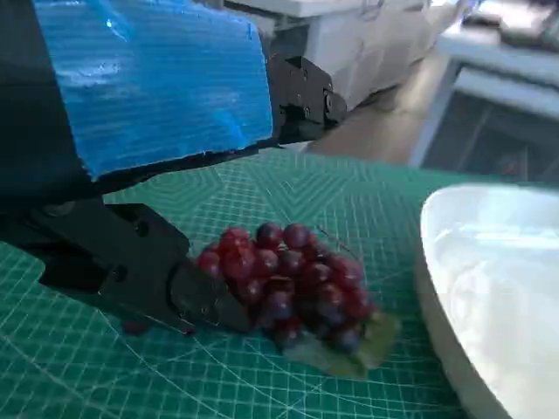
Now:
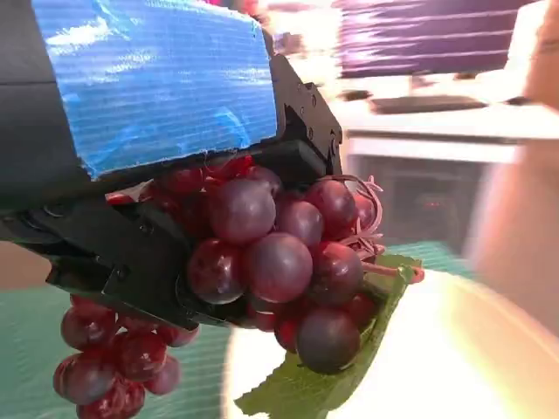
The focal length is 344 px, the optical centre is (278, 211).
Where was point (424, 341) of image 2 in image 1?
out of view
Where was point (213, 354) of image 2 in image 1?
[349, 233]
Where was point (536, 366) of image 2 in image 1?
out of view
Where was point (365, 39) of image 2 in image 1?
out of view
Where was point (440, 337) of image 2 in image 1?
out of view
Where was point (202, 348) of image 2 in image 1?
[337, 225]
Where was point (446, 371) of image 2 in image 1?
out of view
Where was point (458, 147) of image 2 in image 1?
out of view
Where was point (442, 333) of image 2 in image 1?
out of view
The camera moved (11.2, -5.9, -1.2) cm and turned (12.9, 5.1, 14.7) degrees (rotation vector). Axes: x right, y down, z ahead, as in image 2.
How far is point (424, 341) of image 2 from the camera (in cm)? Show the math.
In image 1: out of view, so can't triangulate
Estimated depth ≈ 31.4 cm
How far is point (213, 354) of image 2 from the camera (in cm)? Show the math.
In image 1: (349, 233)
Lens distortion: small
Corrected for the turn = (349, 233) rotated by (-12.9, -5.1, -14.7) degrees = (333, 296)
Shift in x = 333 - 213 = 120 px
Pixels from centre = 333 - 278 = 55 px
Depth = (focal length * move right - pixels from centre * move ahead) / shift = (344 * 11.2 - 55 * (-1.2)) / 120 = (3852.8 - (-66)) / 120 = 3918.8 / 120 = 32.7 cm
